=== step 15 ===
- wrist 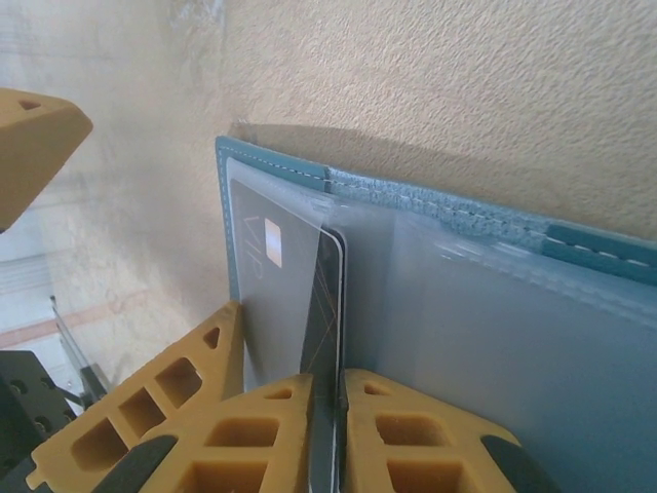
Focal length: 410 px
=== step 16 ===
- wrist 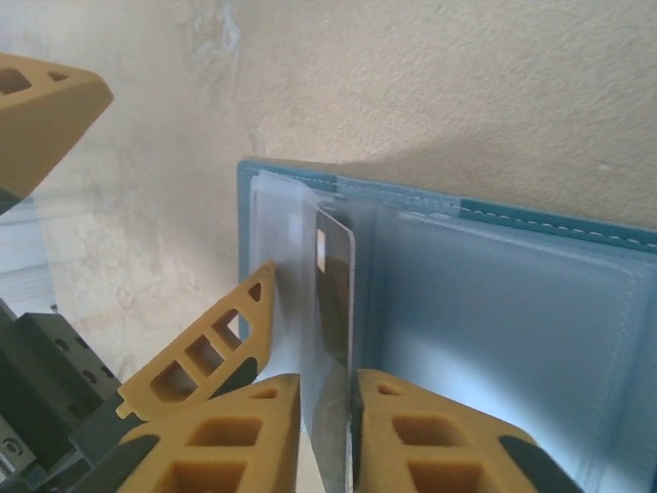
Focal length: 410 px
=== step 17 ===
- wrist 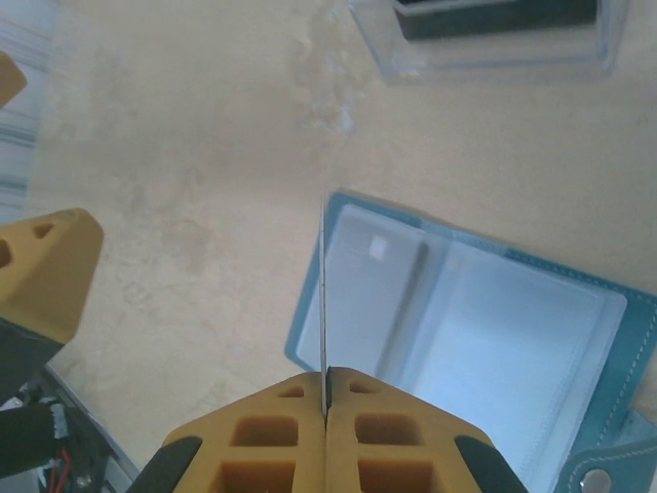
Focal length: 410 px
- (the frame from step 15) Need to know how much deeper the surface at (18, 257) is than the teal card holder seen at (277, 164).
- About 19 inches
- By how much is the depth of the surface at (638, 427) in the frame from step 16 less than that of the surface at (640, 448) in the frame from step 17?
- 2 inches
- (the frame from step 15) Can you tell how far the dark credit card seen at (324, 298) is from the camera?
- About 4 inches
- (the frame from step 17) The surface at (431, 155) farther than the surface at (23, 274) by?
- About 4 inches
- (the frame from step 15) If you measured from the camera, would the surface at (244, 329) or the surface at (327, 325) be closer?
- The surface at (327, 325)
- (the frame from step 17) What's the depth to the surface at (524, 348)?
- About 7 inches
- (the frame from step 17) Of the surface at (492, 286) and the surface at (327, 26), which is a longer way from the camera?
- The surface at (327, 26)
